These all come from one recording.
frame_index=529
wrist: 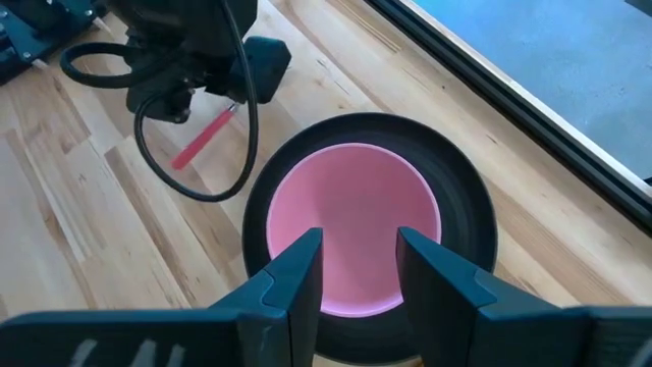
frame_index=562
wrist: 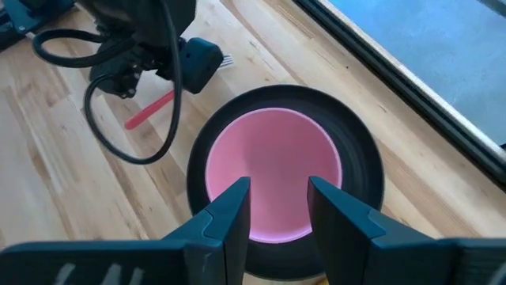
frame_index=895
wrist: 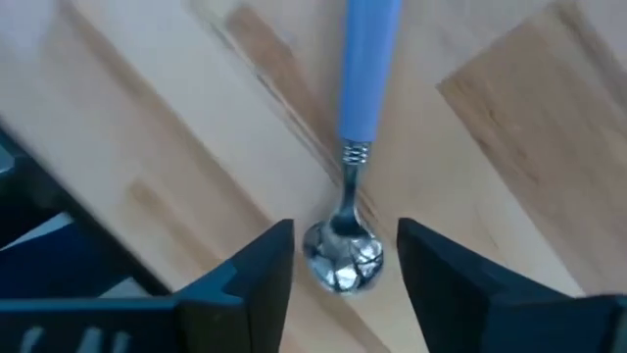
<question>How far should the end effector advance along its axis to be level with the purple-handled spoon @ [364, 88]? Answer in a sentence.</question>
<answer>Looking down the gripper's axis, the fingertips are behind the purple-handled spoon @ [364, 88] by 1.5 centimetres.</answer>
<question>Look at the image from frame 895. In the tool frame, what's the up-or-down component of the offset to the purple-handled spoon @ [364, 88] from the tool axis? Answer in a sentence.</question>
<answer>For the arm to point straight at the purple-handled spoon @ [364, 88], its up/down shift in the gripper's own frame is 4.6 centimetres up.</answer>
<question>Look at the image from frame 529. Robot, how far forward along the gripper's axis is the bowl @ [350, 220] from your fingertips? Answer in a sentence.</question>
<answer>Projected onto the approach axis, the distance from the fingertips to the bowl @ [350, 220] comes to 21.9 centimetres.</answer>
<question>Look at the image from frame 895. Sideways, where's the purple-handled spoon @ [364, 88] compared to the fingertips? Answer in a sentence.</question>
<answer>Measured sideways from the fingers, the position of the purple-handled spoon @ [364, 88] is 0.5 centimetres to the right.</answer>
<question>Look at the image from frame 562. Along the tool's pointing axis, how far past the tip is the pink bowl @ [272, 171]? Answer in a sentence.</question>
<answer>The approach depth from the fingertips to the pink bowl @ [272, 171] is about 21.7 centimetres.</answer>
